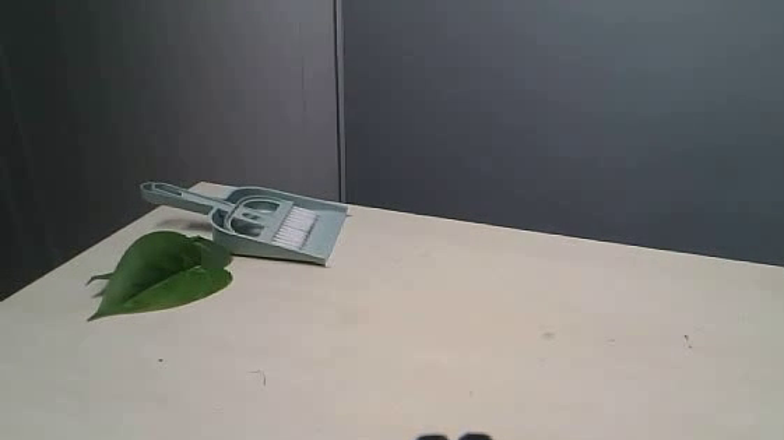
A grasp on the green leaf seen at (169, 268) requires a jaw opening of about 9.4 cm.
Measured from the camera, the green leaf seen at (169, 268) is 55.2 cm away.
